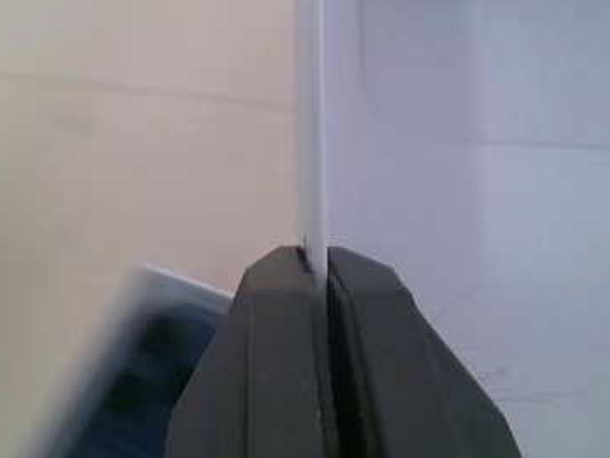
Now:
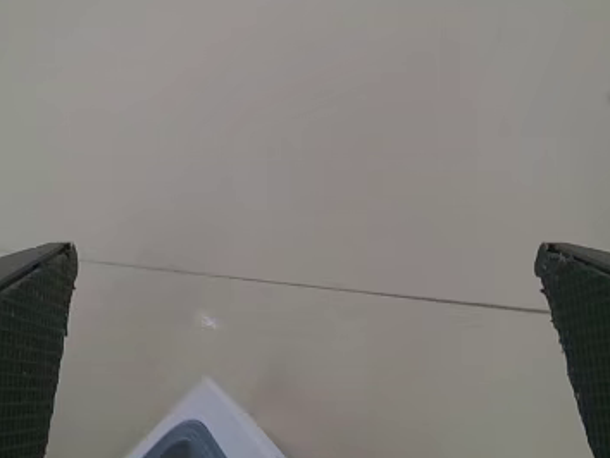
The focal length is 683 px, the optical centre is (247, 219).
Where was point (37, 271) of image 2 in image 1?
on the gripper
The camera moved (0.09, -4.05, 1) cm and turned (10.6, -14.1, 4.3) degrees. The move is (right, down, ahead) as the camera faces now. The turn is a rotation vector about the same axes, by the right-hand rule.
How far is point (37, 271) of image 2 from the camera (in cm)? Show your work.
In image 1: it moves with the camera, so can't triangulate
Estimated depth ≈ 8.6 cm
